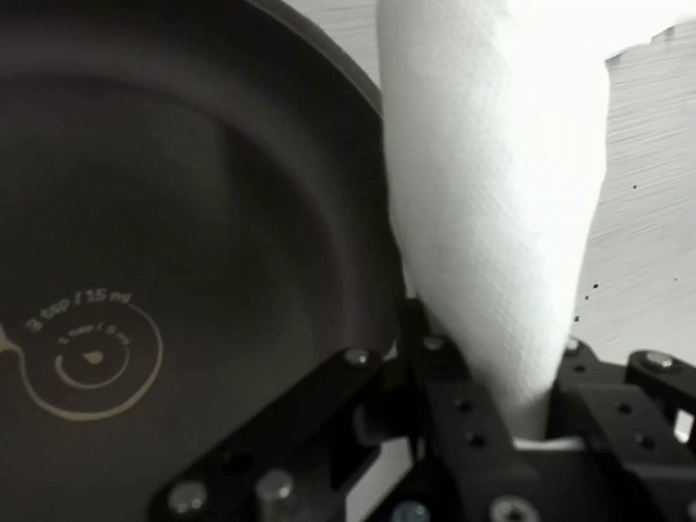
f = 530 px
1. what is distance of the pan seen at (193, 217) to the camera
24.1 cm
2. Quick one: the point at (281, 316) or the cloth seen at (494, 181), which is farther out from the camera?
The point at (281, 316)
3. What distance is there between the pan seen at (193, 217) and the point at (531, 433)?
17.2 cm
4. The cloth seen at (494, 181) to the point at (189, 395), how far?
19.9 cm
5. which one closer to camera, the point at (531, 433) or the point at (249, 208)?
The point at (531, 433)
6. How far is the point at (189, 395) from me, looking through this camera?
26.3 cm
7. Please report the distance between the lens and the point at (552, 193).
12.1 cm
